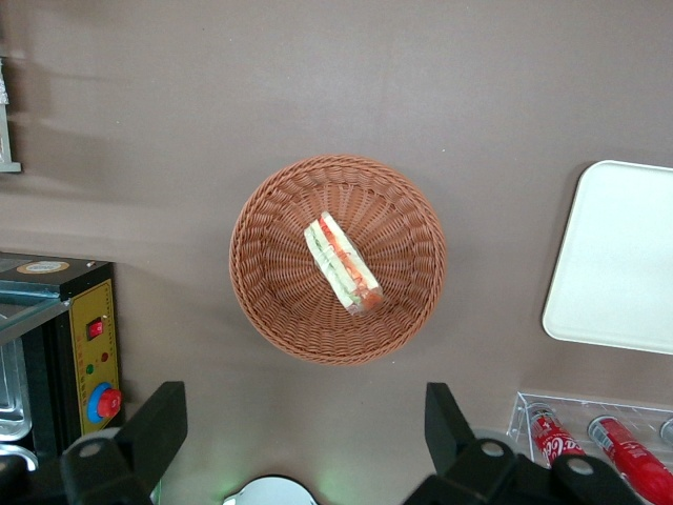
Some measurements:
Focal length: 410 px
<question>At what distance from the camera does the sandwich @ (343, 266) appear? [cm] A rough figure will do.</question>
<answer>I'd estimate 50 cm.</answer>
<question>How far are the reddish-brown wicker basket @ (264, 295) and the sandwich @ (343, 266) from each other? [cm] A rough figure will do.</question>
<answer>About 15 cm.</answer>
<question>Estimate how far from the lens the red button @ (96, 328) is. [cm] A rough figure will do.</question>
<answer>59 cm, roughly.</answer>
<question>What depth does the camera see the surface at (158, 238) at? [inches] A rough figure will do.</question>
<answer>Maybe 24 in.</answer>
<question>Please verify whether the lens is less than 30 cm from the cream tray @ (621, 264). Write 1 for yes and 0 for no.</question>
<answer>0</answer>
